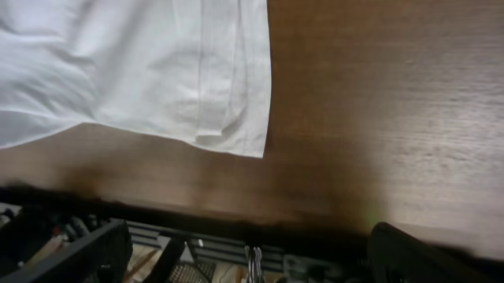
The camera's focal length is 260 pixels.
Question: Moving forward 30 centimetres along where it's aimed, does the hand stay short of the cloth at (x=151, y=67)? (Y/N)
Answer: N

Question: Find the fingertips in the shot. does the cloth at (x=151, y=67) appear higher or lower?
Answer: higher

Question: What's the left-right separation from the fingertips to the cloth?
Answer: 8.9 centimetres to the left

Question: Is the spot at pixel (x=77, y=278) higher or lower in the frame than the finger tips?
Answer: lower

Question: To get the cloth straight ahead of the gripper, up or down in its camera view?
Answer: up

